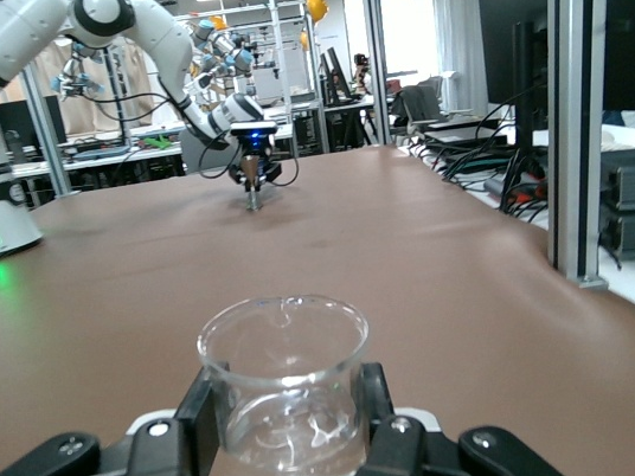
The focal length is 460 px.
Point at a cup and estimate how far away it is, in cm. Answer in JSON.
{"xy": [280, 359], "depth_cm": 16.7}
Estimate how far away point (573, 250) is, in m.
0.515
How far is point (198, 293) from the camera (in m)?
0.655
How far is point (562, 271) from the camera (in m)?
0.531
